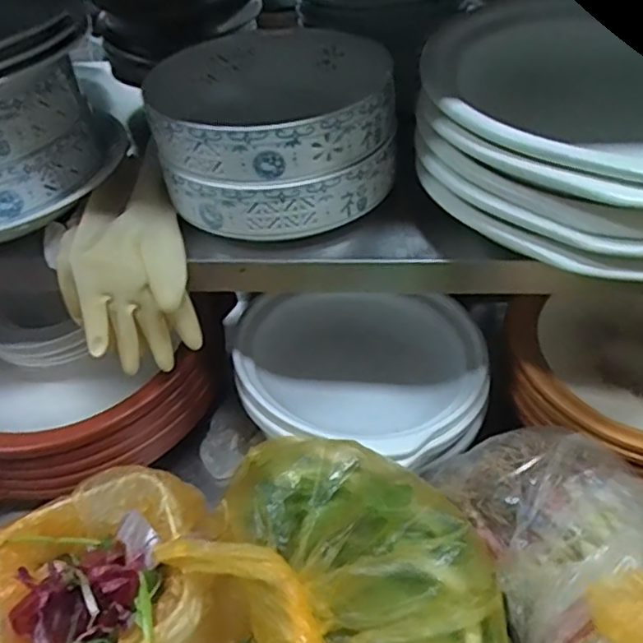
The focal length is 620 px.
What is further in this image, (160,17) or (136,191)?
(160,17)

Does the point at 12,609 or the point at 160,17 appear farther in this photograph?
the point at 160,17

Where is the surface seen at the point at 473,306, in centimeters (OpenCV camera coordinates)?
(24.9, -2.5, 101.6)

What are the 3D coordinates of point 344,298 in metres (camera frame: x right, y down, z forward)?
(0.032, -0.033, 0.871)

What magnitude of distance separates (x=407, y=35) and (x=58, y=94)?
14.29 inches

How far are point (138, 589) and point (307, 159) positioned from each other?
407 mm

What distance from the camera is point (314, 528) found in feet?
1.809

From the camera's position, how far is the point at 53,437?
703 mm

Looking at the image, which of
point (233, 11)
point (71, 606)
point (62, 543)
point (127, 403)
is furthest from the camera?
point (233, 11)

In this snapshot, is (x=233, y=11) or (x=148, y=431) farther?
(x=233, y=11)

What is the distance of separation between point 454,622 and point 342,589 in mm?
95

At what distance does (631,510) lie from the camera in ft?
1.837

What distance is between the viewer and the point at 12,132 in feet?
1.962

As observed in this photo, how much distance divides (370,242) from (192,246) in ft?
0.617

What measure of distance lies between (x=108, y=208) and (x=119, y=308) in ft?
0.375

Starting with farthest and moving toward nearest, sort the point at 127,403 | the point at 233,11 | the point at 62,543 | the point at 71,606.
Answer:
the point at 233,11
the point at 127,403
the point at 62,543
the point at 71,606

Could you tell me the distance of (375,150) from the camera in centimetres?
60.9

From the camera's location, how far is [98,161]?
696 millimetres

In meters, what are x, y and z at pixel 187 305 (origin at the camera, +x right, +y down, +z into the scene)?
(-0.133, -0.016, 0.613)

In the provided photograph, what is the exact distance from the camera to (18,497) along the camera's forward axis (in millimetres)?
760

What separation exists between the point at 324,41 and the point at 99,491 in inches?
21.79

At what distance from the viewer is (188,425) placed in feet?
2.587

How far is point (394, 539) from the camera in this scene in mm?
533
